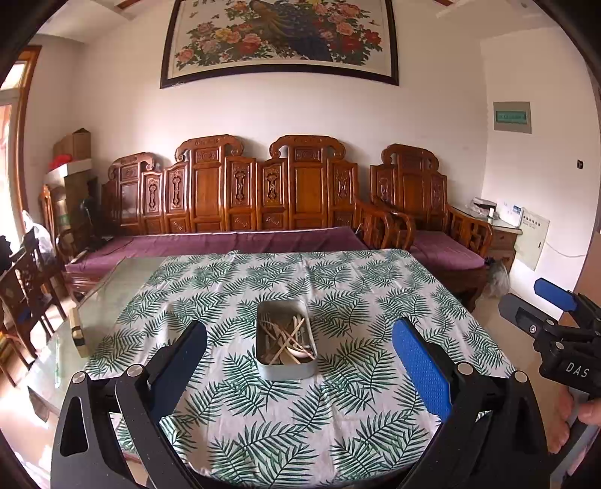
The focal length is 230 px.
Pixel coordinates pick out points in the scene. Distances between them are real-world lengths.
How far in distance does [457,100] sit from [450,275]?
1.60m

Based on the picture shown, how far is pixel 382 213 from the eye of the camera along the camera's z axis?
1.10 metres

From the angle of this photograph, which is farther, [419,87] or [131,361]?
[419,87]

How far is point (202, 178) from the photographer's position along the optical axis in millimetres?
1459

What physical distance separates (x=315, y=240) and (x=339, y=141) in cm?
76.0

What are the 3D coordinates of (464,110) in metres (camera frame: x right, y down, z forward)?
(1.478, -1.320, 1.375)

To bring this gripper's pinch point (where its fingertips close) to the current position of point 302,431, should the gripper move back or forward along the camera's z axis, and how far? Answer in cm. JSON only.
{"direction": "forward", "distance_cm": 18.8}

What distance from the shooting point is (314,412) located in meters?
0.36

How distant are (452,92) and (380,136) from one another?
941mm

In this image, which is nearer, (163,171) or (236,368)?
(236,368)

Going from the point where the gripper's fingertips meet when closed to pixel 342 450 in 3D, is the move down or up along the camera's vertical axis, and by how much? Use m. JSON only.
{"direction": "down", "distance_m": 0.289}

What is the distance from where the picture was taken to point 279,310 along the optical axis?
594 millimetres

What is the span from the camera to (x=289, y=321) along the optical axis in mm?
580

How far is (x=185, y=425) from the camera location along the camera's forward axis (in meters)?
0.30

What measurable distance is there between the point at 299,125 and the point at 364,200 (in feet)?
2.37

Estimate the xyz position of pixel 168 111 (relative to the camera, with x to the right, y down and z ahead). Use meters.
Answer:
(-0.989, -1.089, 1.274)

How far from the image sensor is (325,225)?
1.60 metres

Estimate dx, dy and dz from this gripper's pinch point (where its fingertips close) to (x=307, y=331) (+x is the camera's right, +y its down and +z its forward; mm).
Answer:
(17, 152, 426)

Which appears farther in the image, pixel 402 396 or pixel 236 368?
pixel 236 368

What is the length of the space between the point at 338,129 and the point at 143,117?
1.53 metres

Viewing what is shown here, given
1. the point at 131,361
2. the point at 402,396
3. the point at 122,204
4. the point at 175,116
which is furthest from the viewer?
the point at 122,204

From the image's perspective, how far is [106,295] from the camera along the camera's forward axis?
0.62 metres

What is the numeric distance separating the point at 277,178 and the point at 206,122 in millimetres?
686

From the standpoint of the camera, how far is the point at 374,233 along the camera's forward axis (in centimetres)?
123.3

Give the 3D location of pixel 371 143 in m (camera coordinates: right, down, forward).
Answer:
(0.524, -0.832, 1.502)

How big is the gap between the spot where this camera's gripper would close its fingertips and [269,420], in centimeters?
33.5

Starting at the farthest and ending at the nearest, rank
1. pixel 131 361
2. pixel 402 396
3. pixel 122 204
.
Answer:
pixel 122 204 → pixel 131 361 → pixel 402 396
